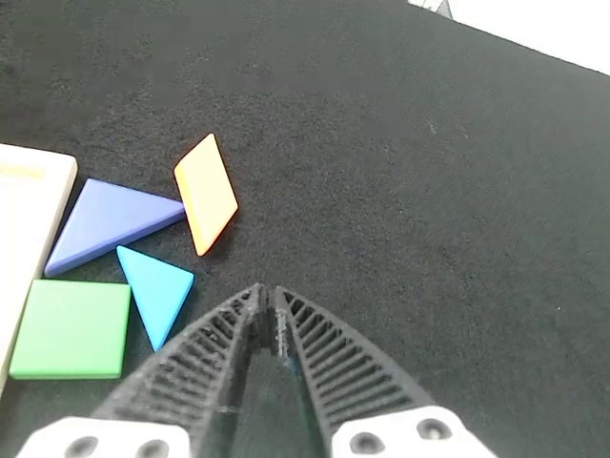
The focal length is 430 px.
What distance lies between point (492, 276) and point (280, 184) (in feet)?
0.417

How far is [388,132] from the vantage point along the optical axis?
0.898 ft

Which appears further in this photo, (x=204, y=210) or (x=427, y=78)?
(x=427, y=78)

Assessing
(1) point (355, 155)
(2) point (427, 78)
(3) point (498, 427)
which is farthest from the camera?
(2) point (427, 78)

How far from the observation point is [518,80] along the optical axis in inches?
13.79

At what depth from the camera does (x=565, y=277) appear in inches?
10.11

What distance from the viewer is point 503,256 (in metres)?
0.250

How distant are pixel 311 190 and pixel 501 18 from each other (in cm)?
34.2

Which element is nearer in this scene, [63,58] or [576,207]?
[63,58]

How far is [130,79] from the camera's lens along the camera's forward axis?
23.4 centimetres

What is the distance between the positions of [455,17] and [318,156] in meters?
0.256

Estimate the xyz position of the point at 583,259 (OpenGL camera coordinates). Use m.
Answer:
(0.177, -0.023, -0.270)

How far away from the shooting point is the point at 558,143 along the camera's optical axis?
0.324 m

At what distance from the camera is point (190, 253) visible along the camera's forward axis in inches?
7.74

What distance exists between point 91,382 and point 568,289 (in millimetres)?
252

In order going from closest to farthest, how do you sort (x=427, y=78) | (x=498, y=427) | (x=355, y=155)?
(x=498, y=427) < (x=355, y=155) < (x=427, y=78)

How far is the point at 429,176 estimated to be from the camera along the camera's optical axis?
0.870ft

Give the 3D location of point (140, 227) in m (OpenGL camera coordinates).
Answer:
(-0.070, -0.002, -0.191)

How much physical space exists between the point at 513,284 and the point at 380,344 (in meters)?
0.093

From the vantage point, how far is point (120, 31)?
24.9cm

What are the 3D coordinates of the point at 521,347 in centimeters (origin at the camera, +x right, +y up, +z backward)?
(11.4, -6.4, -22.3)

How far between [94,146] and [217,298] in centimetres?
9.5
